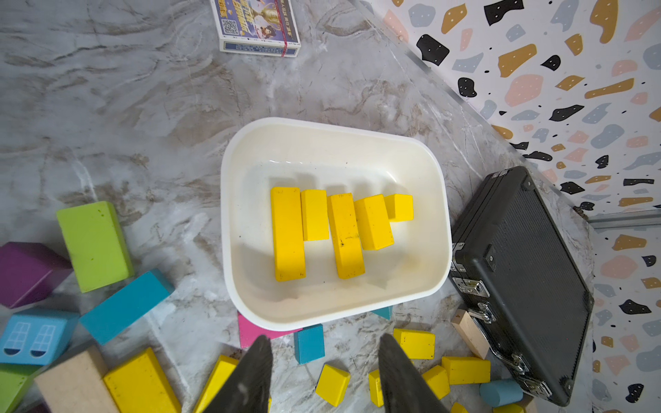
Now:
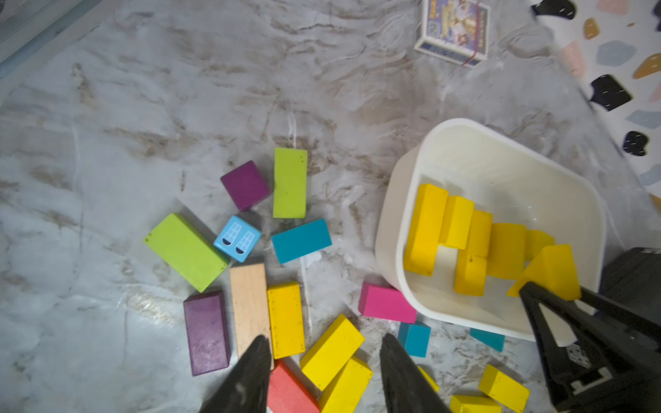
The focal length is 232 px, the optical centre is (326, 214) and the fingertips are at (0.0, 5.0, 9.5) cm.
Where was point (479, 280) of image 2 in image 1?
[357, 259]
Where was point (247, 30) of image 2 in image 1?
out of view
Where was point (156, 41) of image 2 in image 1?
out of view
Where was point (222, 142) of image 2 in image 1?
out of view
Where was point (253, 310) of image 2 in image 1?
[89, 410]
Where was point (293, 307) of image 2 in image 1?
[147, 380]
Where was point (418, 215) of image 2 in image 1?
[272, 223]
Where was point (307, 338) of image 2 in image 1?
[185, 401]
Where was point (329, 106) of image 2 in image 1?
[130, 139]
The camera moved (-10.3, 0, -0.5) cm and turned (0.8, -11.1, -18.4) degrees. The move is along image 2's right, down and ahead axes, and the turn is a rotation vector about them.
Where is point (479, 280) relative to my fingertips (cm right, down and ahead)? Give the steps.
Same point in image 1: (357, 259)
Lens distortion: small
Corrected for the turn = (357, 259) rotated by (-0.8, 11.1, 18.4) degrees = (387, 279)
Shift in x = 387 - 479 = -92 px
Pixels from centre = 387 - 326 = 61 px
Depth = (focal length * move right - pixels from centre * move ahead) / shift = (232 * (-10.3) - 61 * (-0.5)) / (-92) = (-2389.6 - (-30.5)) / (-92) = -2359.1 / (-92) = 25.6 cm
Right of the camera ~ 16.8 cm
Down from the camera ~ 6.8 cm
Offset = (right, down, depth) - fingertips = (16.8, 6.8, 25.6) - (0.0, 5.0, 9.5) = (16.8, 1.8, 16.1) cm
Is that point where the fingertips would close? no
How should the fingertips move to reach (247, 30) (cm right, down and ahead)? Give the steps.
Same point in image 1: out of view, so can't triangulate
Estimated depth ~ 21.3 cm
Right of the camera ~ -7.3 cm
Down from the camera ~ -15.9 cm
Offset = (right, down, depth) - fingertips = (-7.3, -15.9, 21.3) - (0.0, 5.0, 9.5) = (-7.3, -20.9, 11.8) cm
Is that point where the fingertips would close? no
